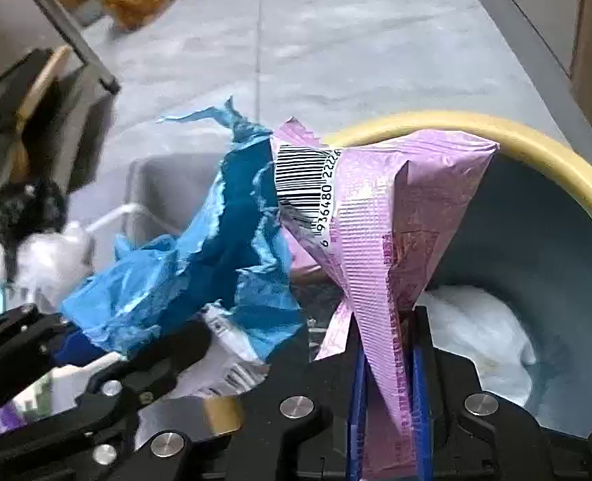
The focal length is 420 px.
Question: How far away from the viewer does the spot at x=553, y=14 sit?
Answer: 0.367 metres.

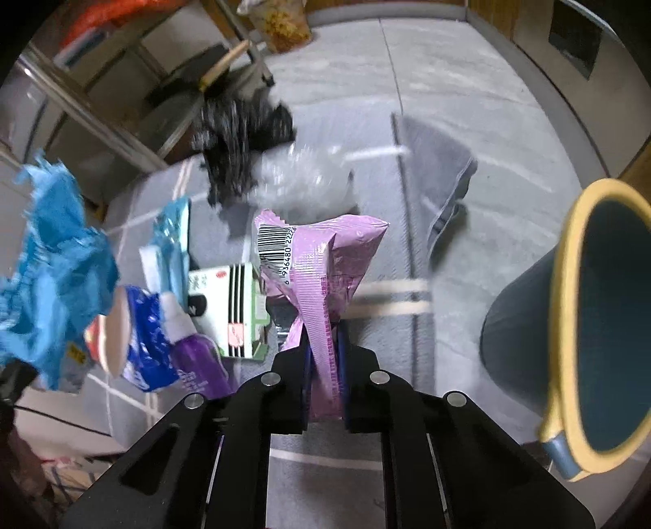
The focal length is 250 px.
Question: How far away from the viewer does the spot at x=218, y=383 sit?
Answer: 0.152 metres.

